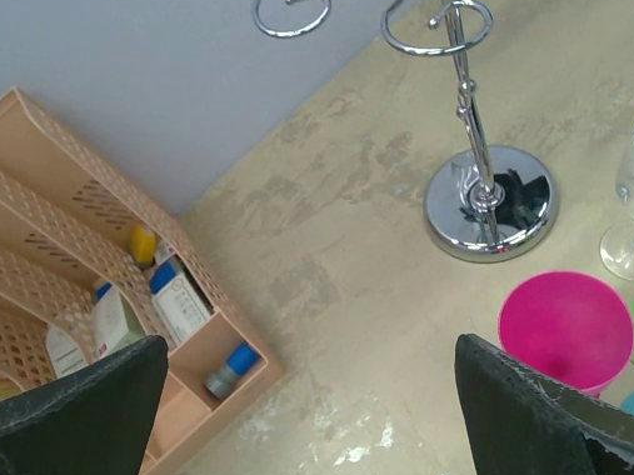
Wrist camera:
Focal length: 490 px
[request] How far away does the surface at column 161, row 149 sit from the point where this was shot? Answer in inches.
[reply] Maybe 26.7 in.
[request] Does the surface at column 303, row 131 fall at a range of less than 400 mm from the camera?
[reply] No.
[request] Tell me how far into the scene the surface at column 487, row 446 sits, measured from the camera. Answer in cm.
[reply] I'd say 11.5 cm.
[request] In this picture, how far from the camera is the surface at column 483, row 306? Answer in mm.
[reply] About 503 mm from the camera.
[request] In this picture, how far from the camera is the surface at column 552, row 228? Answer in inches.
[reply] It's 20.3 in away.
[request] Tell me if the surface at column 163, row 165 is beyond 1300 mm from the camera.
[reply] No.
